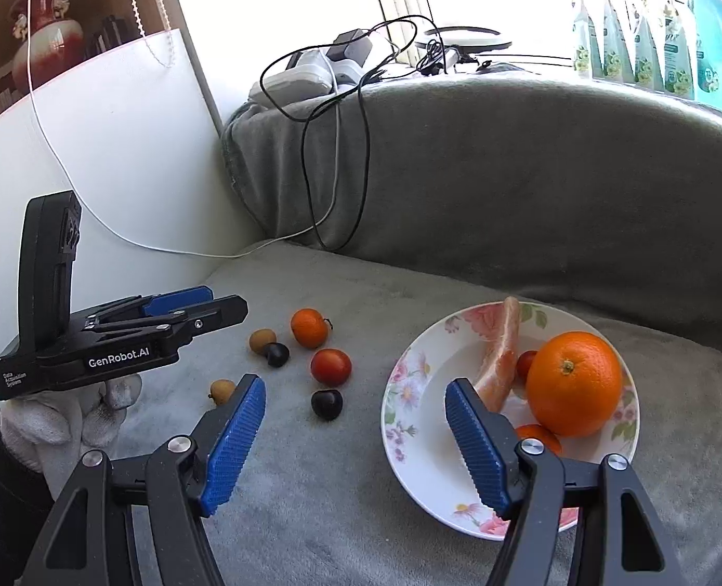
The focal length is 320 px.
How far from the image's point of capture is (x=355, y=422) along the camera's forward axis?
22.8 cm

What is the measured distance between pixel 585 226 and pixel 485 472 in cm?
24.2

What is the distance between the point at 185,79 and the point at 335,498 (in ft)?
1.753

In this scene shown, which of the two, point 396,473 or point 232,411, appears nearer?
point 232,411

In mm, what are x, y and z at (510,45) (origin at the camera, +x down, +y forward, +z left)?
(-553, 494, -337)

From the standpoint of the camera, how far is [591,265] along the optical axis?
9.34 inches

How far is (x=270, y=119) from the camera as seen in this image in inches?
13.68

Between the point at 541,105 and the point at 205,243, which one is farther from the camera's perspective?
the point at 205,243

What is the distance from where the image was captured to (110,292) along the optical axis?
33.7 centimetres

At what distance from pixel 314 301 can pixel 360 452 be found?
0.597 feet

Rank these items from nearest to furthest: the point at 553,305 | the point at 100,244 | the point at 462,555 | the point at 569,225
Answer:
the point at 462,555 → the point at 569,225 → the point at 553,305 → the point at 100,244

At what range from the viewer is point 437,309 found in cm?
29.6

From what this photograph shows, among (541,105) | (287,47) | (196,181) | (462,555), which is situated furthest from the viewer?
(287,47)

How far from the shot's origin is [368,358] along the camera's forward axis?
0.895 feet

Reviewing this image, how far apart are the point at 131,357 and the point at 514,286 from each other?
12.96 inches

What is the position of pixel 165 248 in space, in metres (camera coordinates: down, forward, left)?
(-0.066, 0.396, 0.281)

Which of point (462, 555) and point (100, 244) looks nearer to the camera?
point (462, 555)

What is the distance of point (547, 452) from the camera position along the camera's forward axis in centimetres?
6.7

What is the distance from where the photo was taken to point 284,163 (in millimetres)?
376

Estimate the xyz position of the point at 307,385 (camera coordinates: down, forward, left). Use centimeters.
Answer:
(8.0, 26.7, 4.6)

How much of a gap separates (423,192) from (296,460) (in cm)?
26.5

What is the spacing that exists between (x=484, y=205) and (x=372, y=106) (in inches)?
5.54

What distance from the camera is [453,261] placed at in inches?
13.42
